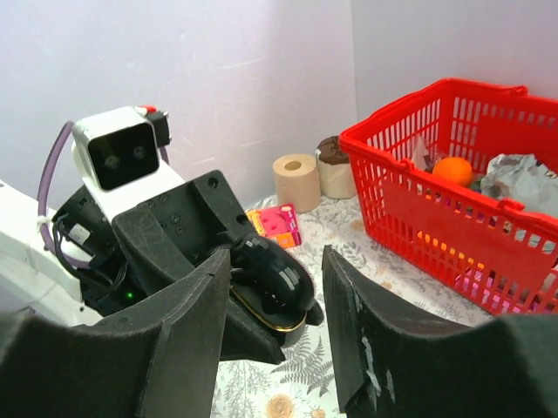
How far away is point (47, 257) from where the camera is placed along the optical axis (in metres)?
0.325

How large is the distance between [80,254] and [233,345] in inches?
8.57

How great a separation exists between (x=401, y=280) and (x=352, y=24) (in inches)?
25.39

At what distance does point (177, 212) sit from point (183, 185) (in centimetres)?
2.0

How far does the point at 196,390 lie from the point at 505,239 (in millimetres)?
462

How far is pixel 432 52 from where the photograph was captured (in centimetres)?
72.5

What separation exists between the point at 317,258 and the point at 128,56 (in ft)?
1.768

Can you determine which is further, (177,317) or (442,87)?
(442,87)

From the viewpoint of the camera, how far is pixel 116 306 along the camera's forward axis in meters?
0.316

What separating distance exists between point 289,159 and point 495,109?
43.3cm

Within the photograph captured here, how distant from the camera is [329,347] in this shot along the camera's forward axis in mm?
554

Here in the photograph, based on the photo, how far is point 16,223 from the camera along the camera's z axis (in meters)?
0.331

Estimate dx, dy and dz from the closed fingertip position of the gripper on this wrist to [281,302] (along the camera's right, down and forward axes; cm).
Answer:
(0.2, 2.4, 1.6)

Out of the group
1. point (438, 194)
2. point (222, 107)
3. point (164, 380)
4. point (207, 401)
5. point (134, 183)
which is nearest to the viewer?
point (164, 380)

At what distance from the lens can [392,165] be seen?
19.97 inches

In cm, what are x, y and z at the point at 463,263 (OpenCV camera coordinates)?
(28.4, 7.8, 52.4)

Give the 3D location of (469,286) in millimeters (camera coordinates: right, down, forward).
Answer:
(304, 119, 543)

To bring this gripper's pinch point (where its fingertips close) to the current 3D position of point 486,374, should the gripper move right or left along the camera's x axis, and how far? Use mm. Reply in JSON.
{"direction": "right", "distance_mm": 24}

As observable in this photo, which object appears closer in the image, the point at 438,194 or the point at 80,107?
the point at 438,194

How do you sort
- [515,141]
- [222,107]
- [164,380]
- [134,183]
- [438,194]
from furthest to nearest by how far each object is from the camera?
[222,107] → [515,141] → [438,194] → [134,183] → [164,380]

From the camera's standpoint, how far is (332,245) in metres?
0.728

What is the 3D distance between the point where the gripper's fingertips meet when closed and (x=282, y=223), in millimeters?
604

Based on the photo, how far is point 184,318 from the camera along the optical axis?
0.256ft

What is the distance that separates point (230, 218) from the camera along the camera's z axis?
21.9 cm

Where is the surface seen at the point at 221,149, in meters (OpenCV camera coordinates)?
(-0.142, -0.155, 0.834)

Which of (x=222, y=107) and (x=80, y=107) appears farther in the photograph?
(x=222, y=107)

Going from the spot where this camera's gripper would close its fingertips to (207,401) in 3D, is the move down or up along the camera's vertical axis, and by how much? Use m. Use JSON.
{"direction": "down", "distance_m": 0.037}
